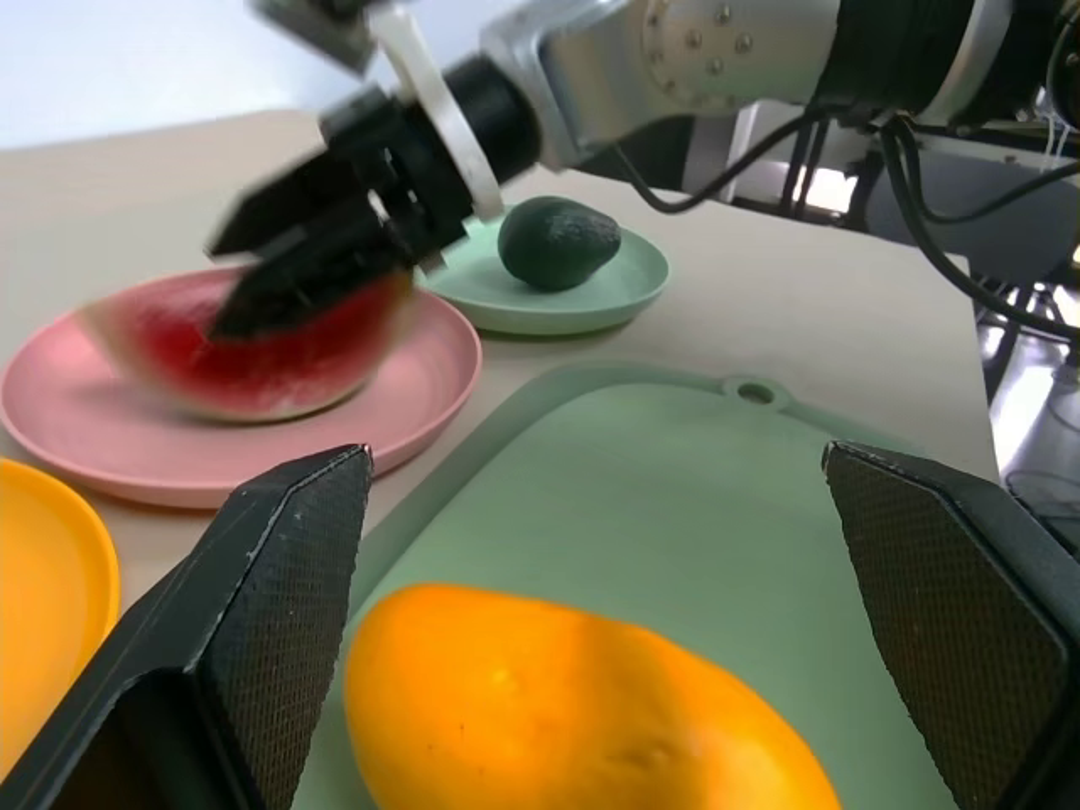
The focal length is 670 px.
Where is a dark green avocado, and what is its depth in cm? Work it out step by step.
Location: (557, 242)
Edge pixels: (533, 290), (577, 202)
Size in the image = sqrt((577 - 533)^2 + (290 - 202)^2) = 98 px
Actual size: about 6.0 cm
Depth = focal length * actual size / size in the image = 670 * 6.0 / 98 = 41.0 cm
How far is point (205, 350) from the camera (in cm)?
25.5
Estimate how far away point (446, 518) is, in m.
0.242
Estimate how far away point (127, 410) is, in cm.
28.0
